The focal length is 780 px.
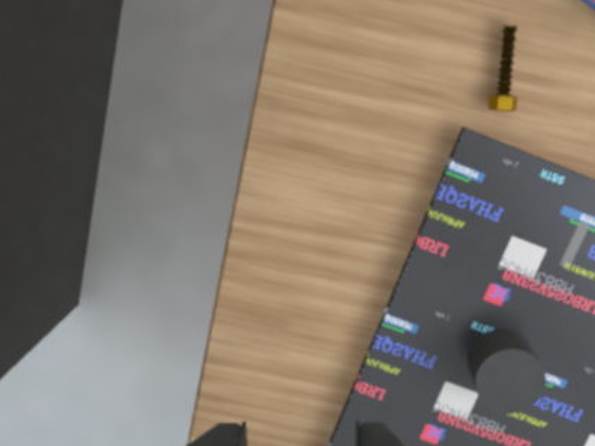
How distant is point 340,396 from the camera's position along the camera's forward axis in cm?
43.7

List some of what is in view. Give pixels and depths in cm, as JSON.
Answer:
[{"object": "book", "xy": [543, 284], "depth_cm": 40.2}, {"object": "cap", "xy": [505, 371], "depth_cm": 38.4}, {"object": "bolt", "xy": [505, 74], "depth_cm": 38.2}]

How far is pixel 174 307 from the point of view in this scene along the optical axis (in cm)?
143.7

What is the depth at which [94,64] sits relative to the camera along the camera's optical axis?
1248 mm

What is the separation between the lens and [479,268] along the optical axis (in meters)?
0.40

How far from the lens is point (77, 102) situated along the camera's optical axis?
1.21 meters

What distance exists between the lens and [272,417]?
44.3 centimetres

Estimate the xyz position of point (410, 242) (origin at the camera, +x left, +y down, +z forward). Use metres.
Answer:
(-0.061, 0.011, 0.414)

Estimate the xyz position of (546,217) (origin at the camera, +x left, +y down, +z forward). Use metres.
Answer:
(-0.129, -0.003, 0.394)

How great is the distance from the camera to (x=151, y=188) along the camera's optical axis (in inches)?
54.70

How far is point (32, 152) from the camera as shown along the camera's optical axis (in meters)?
1.07
